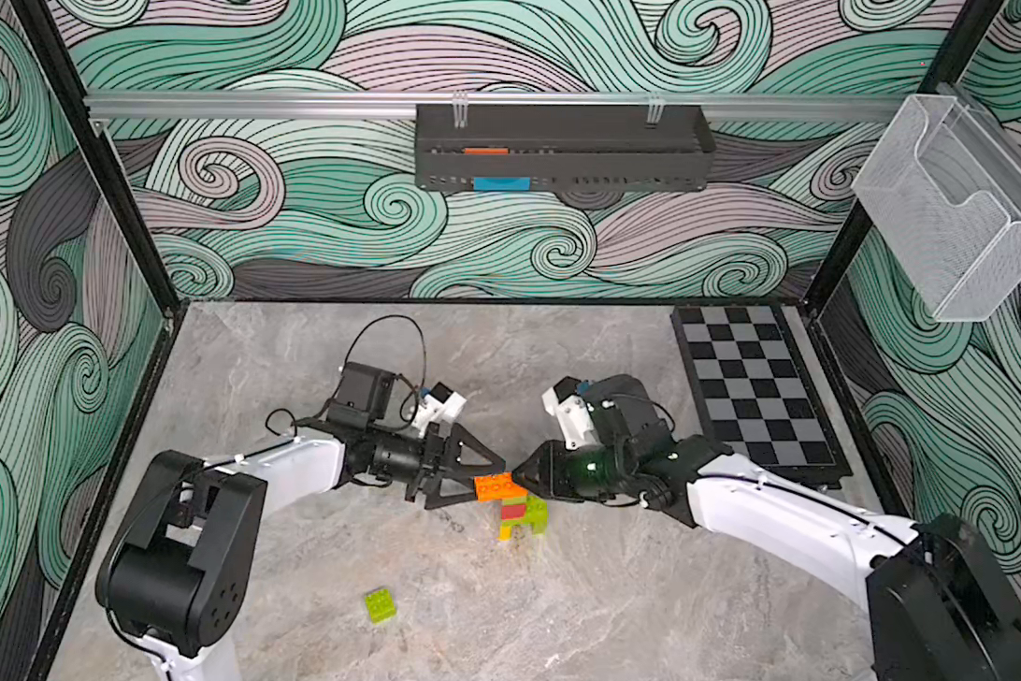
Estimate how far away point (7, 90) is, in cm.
84.5
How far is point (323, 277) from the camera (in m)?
1.236
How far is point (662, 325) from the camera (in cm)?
121.7
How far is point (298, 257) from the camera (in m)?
1.230
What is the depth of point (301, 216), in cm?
115.6
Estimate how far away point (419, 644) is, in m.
0.853
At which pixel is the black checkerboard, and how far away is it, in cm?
(758, 391), 106.2 cm
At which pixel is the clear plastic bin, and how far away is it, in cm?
(962, 220), 78.7 cm
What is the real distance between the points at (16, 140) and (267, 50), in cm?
34.1
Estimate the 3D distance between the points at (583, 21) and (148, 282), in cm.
83.5
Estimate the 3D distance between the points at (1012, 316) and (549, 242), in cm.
64.9
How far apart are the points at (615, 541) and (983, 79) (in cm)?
77.4
